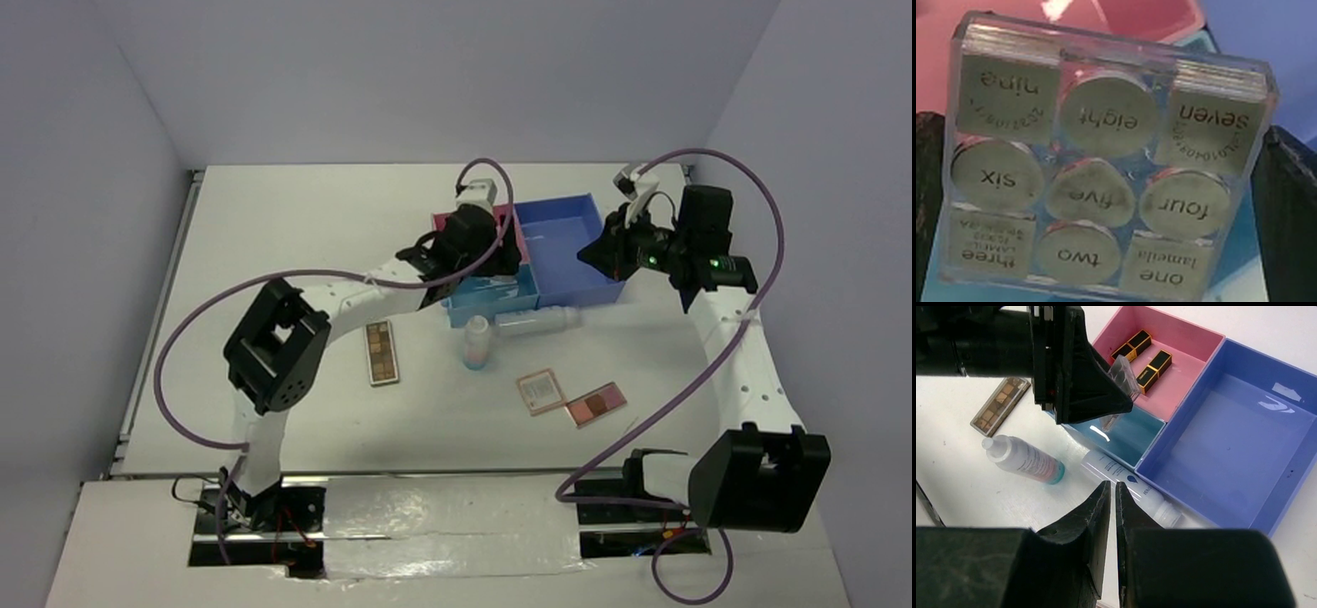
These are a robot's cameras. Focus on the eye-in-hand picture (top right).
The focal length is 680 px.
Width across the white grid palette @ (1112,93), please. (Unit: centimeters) 6.3 centimeters
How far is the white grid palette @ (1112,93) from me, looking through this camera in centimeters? 13.3 centimeters
